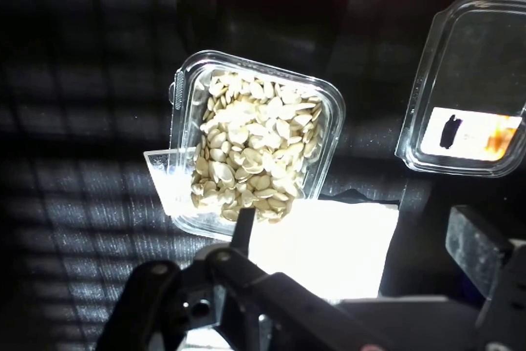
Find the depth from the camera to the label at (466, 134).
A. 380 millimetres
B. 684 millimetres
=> A
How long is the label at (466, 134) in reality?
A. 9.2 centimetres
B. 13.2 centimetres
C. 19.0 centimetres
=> A
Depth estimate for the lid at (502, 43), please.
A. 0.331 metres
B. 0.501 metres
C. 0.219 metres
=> A
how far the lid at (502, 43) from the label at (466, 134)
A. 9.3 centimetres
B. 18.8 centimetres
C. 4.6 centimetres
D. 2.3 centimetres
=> A
